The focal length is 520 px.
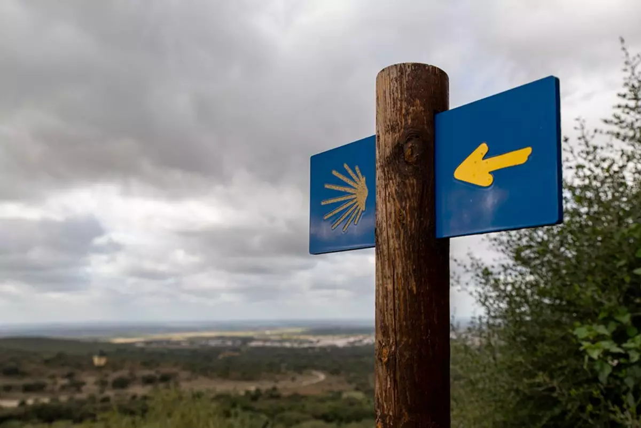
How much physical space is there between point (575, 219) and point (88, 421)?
3766 mm

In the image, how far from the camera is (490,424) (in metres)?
2.69

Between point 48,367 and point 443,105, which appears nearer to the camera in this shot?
point 443,105

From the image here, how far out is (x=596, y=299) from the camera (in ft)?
7.25

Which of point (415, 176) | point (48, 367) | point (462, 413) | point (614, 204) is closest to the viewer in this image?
point (415, 176)

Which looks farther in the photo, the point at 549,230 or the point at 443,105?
the point at 549,230

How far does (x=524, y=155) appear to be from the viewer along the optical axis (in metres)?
1.06

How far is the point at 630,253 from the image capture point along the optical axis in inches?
86.4

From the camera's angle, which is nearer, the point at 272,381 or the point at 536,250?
the point at 536,250

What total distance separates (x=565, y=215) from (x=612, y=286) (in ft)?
1.62

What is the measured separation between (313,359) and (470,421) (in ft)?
8.24

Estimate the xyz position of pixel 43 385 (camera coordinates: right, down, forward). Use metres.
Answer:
(-2.24, 1.39, 4.25)

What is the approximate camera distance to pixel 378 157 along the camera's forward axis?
1.35 meters

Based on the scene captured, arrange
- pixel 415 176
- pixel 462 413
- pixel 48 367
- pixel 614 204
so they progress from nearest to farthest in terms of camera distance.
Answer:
pixel 415 176, pixel 614 204, pixel 462 413, pixel 48 367

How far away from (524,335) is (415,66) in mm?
1887

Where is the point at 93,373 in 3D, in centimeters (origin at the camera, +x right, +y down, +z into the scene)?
(-192, 134, 442)

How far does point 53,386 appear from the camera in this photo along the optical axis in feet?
14.0

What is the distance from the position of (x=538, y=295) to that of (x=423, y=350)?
5.41 feet

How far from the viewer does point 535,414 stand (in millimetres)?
2600

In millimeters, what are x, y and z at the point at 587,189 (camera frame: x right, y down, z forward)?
(1273, -116, 2494)

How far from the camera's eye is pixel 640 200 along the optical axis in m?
2.29

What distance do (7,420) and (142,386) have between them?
990 mm

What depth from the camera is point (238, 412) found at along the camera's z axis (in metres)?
4.41
